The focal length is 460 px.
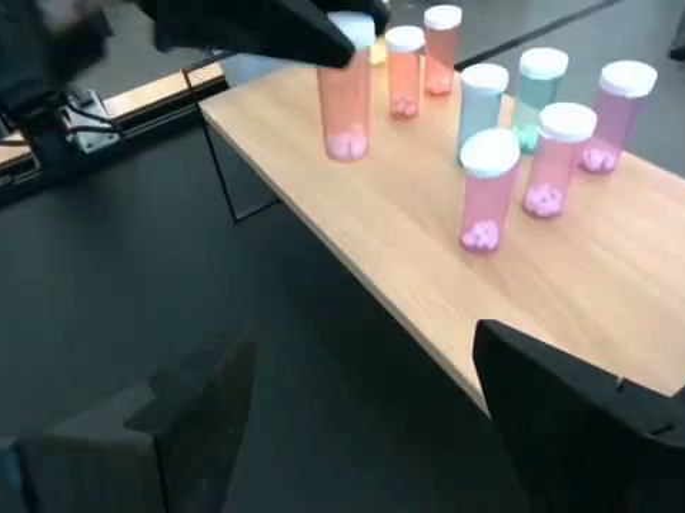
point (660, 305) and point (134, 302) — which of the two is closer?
point (660, 305)

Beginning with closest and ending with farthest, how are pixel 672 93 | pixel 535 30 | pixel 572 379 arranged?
1. pixel 572 379
2. pixel 672 93
3. pixel 535 30

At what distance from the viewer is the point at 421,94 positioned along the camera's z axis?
0.384 meters

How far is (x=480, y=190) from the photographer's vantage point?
0.233 m

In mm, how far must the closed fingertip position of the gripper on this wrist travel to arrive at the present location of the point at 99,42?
153

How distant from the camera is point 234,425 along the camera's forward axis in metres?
0.087

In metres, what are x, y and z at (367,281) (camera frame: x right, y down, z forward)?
(0.014, 0.014, 0.263)

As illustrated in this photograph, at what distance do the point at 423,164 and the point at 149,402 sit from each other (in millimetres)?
286

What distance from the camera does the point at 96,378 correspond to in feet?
1.307

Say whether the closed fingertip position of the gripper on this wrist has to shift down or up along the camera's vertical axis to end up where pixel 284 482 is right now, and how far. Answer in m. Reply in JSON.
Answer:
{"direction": "down", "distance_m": 0.144}

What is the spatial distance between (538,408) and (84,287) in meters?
0.498

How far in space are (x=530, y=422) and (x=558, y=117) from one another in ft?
0.668

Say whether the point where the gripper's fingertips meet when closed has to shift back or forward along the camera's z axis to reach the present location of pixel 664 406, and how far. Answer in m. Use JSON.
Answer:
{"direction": "back", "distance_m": 0.043}

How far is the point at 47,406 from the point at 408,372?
0.311 m

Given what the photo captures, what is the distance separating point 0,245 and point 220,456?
0.599 metres

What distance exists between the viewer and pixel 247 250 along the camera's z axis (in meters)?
0.488

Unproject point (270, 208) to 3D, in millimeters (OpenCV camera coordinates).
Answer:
(-84, -55, 530)

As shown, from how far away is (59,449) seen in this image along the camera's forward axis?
0.126 ft

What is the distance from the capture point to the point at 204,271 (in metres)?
0.473

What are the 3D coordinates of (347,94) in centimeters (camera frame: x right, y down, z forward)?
(0.2, -7.1, 20.3)

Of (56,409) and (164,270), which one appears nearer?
(56,409)

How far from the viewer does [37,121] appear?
1.862 feet

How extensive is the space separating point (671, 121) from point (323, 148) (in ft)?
7.063

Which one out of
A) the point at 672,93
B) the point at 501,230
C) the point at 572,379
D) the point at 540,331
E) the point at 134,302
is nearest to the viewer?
the point at 572,379

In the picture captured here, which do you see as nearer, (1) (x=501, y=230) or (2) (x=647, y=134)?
(1) (x=501, y=230)

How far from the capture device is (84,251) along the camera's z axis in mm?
509

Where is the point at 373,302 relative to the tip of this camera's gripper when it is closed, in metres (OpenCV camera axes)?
(0.023, 0.024, 0.320)
